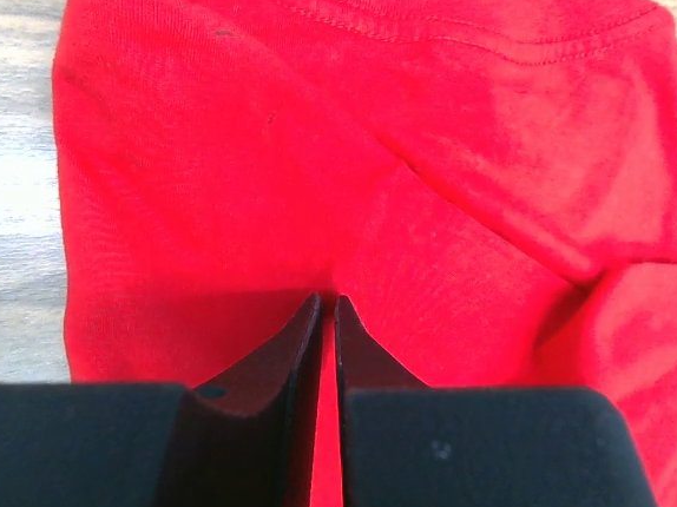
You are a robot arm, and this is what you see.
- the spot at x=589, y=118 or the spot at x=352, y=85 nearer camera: the spot at x=352, y=85
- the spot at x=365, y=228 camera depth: 0.154 m
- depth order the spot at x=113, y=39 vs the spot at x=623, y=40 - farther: the spot at x=623, y=40
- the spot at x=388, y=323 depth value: 0.163 m
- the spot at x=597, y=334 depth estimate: 0.179 m
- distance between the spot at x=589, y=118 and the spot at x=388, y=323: 0.114 m
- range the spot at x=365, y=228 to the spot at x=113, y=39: 0.090 m
